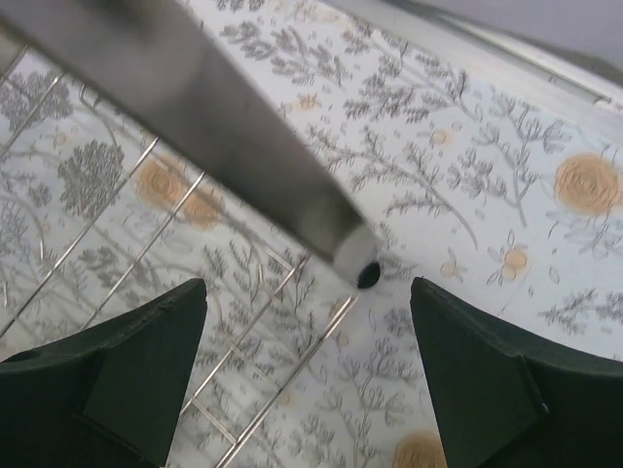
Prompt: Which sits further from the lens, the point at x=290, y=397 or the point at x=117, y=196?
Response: point at x=117, y=196

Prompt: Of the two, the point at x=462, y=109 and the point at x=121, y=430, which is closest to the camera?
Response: point at x=121, y=430

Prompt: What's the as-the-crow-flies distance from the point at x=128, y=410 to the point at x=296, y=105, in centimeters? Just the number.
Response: 23.5

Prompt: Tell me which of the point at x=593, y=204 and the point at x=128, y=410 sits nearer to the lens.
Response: point at x=128, y=410

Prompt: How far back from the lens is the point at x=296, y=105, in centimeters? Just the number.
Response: 27.7

